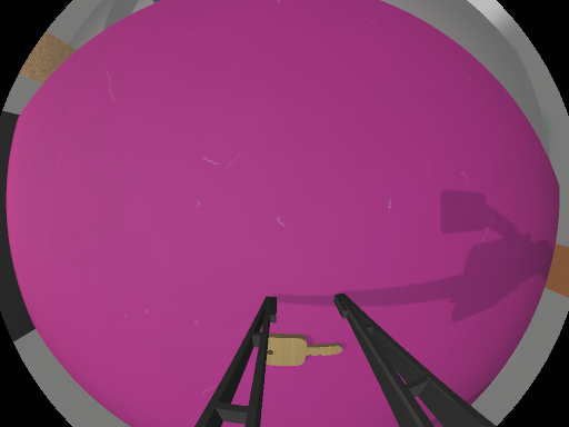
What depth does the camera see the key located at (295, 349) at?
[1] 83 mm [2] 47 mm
[1] 83 mm
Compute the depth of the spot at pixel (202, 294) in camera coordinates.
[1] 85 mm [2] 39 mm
[1] 85 mm
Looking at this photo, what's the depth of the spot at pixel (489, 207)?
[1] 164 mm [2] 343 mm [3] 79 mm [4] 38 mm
[3] 79 mm
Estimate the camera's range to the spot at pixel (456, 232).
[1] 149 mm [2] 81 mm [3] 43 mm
[2] 81 mm
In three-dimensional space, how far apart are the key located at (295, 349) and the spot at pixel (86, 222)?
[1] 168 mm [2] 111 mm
[1] 168 mm
